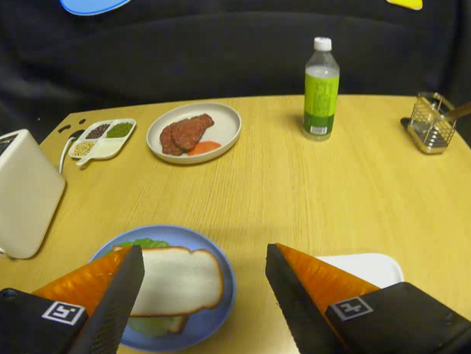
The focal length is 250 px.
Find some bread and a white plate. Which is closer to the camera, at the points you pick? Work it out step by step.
Bread: pixel (180, 290), depth ≈ 25.0 cm
White plate: pixel (221, 132), depth ≈ 53.3 cm
Comparison: 25.0 < 53.3
Closer to the camera: bread
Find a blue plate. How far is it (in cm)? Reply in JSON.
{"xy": [204, 322], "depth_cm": 21.8}
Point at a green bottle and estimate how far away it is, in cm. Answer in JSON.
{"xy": [320, 67], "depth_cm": 36.1}
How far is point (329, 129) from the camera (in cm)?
43.4
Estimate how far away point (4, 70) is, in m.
0.695
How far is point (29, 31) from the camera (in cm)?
59.5
